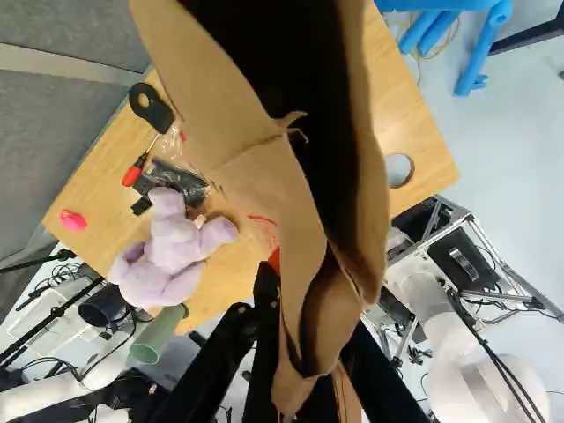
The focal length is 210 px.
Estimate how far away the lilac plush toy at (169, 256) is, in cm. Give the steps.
Physical size ≈ 22.8 cm
Endpoints: (143, 306), (189, 220)
Size in the image = √((189 − 143)² + (306 − 220)²) = 98 px
Depth = focal length × physical size ÷ size in the image = 210 × 22.8 ÷ 98 = 48.9 cm
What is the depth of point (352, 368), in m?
0.103
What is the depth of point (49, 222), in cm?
64.5
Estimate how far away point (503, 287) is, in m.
0.809
